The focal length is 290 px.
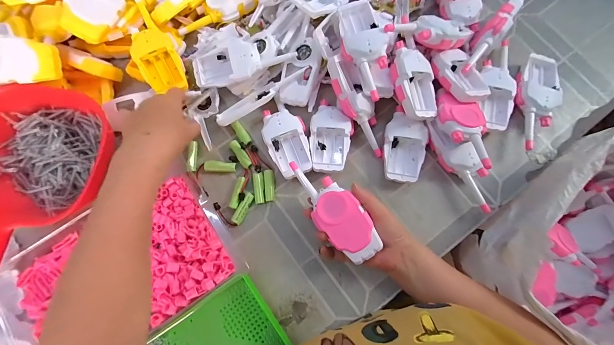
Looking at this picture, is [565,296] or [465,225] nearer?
[465,225]

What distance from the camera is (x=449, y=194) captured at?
46.6 cm

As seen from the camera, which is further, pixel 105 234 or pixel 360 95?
pixel 360 95

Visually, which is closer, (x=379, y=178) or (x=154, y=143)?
(x=154, y=143)

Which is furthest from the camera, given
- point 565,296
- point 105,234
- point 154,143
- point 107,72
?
point 565,296

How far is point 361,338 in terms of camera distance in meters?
0.293

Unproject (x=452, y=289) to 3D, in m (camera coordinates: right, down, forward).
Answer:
(0.198, 0.159, 0.391)

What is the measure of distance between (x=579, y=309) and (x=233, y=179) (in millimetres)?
691

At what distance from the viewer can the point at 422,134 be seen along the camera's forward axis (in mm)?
446

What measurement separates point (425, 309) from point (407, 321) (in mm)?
25

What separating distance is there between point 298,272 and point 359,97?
0.286 m

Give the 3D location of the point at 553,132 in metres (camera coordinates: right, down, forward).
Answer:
(0.403, -0.066, 0.469)

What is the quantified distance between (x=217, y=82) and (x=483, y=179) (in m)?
0.460

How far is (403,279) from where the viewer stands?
0.406m

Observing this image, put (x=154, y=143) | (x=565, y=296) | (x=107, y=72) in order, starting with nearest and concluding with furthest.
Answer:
(x=154, y=143) → (x=107, y=72) → (x=565, y=296)

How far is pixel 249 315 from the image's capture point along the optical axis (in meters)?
0.421

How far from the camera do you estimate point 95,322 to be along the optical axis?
0.863 ft

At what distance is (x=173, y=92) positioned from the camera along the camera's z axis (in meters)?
0.411

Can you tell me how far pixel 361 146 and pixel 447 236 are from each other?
19.5 centimetres

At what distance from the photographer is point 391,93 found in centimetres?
45.0

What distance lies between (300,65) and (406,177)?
0.798ft

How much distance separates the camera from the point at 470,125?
41.5 cm

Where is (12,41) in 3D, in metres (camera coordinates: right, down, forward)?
(-0.412, -0.184, 0.402)
